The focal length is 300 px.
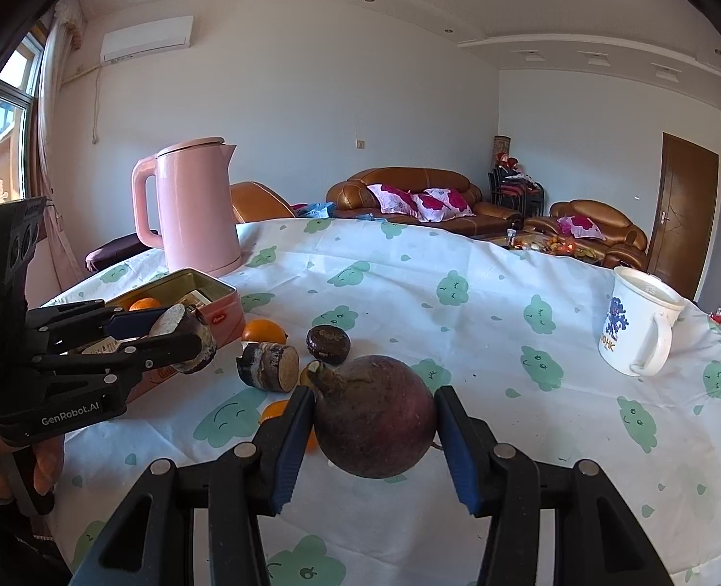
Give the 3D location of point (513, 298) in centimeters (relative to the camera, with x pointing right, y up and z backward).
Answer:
(19.8, -0.4, -35.1)

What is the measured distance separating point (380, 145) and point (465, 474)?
3298mm

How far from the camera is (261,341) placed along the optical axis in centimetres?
24.7

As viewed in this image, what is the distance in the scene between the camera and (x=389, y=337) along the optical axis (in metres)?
0.291

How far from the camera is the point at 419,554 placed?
10.5cm

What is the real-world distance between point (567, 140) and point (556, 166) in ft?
1.468

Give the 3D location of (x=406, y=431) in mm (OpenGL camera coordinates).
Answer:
(15, -46, -91)

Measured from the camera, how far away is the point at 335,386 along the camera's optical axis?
9.6cm

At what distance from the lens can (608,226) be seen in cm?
247.3

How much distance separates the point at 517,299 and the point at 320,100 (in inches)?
111.09

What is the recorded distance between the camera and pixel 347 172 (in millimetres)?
2835

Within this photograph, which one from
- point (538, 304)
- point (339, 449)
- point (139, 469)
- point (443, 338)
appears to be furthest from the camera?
point (538, 304)

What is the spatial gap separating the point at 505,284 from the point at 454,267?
0.246 ft

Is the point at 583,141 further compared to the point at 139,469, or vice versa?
the point at 583,141

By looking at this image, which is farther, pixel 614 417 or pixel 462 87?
pixel 462 87

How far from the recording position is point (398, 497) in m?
0.139

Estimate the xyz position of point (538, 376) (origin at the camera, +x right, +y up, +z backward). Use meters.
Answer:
(0.159, -0.072, -0.224)

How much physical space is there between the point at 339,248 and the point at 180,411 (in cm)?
33.6

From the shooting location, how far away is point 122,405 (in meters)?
0.099

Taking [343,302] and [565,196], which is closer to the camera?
[343,302]

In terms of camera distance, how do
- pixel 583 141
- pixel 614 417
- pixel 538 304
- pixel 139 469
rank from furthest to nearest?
pixel 583 141 > pixel 538 304 > pixel 614 417 > pixel 139 469

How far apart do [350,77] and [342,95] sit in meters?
0.234

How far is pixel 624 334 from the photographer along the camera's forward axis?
21.2cm
